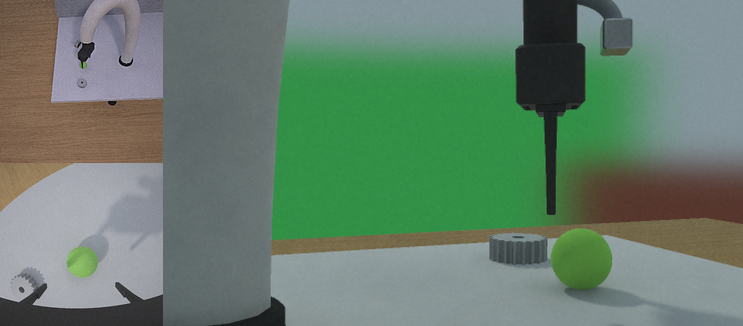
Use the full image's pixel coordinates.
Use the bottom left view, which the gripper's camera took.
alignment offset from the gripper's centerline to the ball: right 0.1 inches, up 1.1 inches
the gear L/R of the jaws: left
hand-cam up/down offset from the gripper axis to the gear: down 0.8 inches
